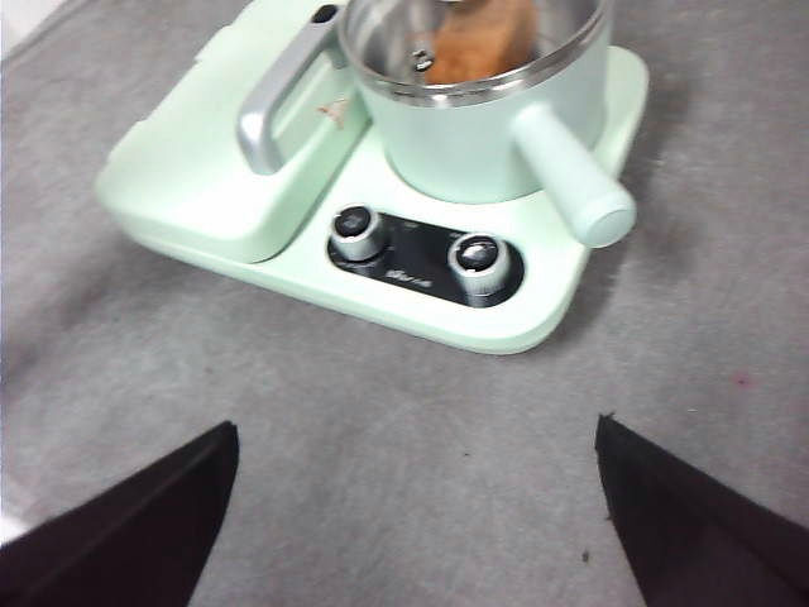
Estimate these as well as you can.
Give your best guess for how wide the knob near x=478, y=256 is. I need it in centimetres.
3.4 centimetres
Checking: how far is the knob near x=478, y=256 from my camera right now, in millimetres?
325 millimetres
